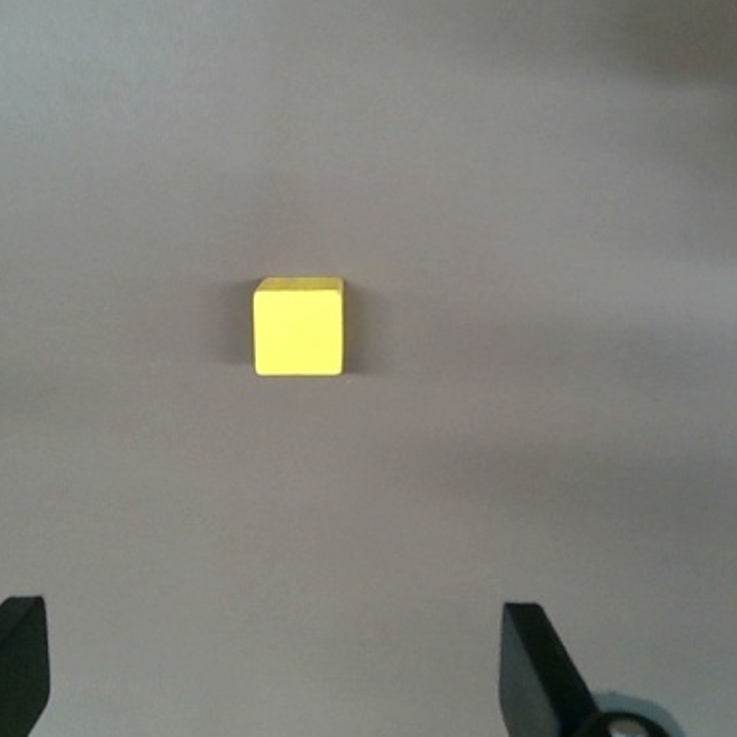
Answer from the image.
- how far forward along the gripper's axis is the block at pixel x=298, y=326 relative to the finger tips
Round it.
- 28cm
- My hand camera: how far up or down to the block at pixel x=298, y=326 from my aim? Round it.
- Up 4cm
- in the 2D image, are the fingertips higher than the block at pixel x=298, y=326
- No
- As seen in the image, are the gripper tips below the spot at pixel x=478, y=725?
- No
